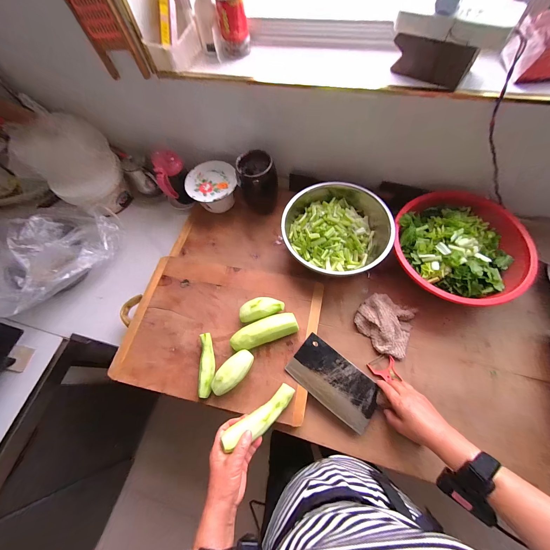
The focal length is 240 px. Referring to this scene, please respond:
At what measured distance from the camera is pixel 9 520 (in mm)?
656

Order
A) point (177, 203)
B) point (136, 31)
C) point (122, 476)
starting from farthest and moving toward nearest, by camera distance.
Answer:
point (122, 476), point (177, 203), point (136, 31)

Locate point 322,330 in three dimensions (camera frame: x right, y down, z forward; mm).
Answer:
(114, 134, 569)

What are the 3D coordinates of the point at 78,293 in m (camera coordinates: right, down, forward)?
(-0.551, 0.052, 0.666)

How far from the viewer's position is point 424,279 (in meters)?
0.515

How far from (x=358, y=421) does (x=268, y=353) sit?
0.712ft

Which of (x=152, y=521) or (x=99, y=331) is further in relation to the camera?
(x=152, y=521)

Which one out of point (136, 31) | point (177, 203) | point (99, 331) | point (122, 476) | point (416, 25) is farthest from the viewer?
point (122, 476)

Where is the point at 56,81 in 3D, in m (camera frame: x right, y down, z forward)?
(-0.576, -0.512, 0.630)

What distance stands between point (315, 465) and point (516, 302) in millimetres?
571

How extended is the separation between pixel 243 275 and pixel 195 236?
20.7 cm

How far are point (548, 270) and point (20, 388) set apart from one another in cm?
131.8

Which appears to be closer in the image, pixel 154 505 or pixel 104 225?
pixel 104 225

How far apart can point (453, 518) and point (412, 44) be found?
93.1 centimetres

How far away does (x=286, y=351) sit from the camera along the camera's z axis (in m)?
0.517

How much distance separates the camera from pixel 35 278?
59.0 centimetres

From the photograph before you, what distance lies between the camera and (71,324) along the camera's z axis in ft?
2.142

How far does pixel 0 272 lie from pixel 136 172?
0.425 m

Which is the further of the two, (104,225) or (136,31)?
(104,225)

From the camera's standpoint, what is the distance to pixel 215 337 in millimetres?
542

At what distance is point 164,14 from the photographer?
488 mm

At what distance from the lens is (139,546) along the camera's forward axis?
105.2 cm

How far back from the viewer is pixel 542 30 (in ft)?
1.283
